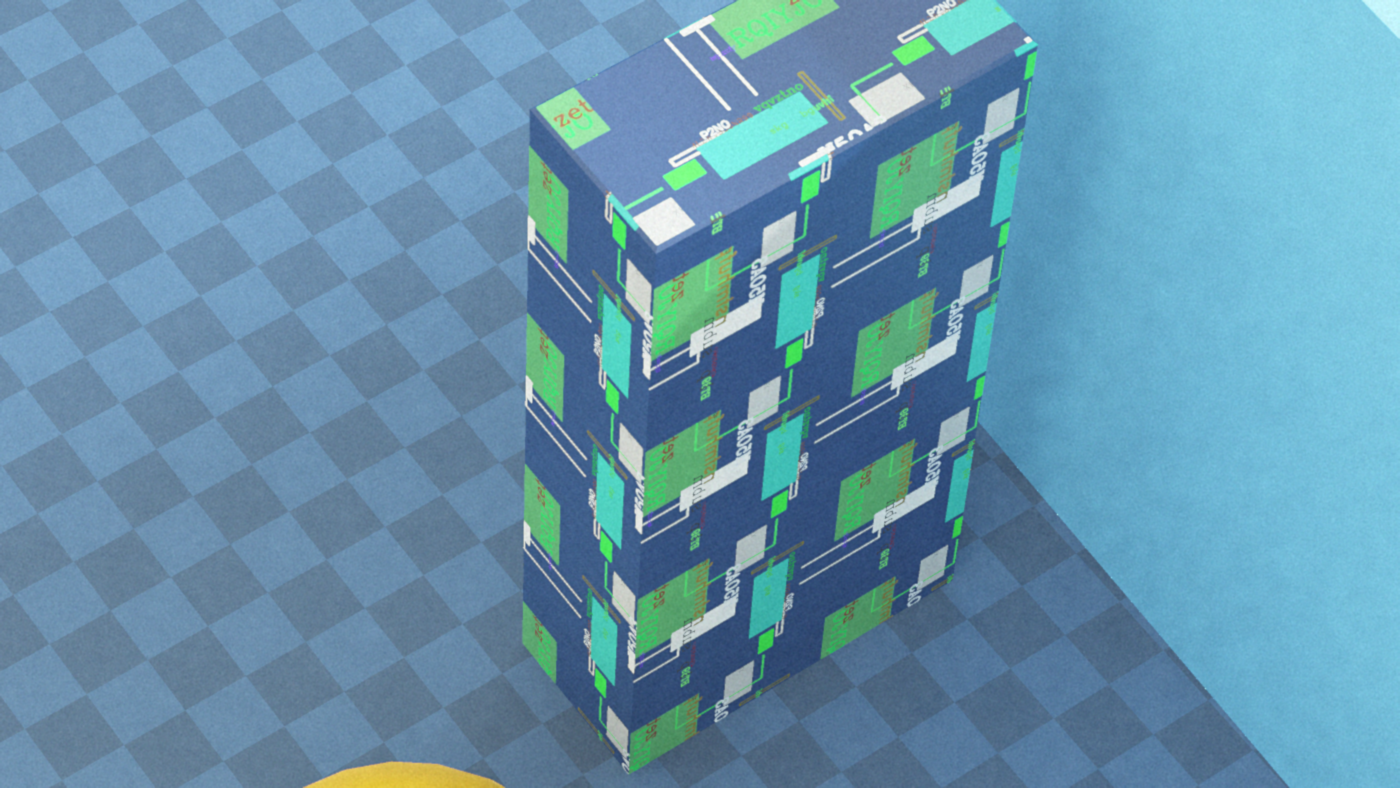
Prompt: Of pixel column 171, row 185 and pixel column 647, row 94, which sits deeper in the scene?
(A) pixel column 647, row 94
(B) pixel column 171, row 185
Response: B

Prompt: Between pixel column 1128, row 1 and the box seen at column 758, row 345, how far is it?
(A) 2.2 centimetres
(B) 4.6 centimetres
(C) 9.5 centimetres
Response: C

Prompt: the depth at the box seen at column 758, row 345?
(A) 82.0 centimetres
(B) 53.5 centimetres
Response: A

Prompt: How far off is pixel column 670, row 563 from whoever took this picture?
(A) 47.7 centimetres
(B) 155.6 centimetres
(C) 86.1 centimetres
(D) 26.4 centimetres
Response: C

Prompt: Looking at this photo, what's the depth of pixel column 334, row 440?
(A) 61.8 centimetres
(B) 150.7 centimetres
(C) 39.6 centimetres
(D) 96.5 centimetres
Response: D

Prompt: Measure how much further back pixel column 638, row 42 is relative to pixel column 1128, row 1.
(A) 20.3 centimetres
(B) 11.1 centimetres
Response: A

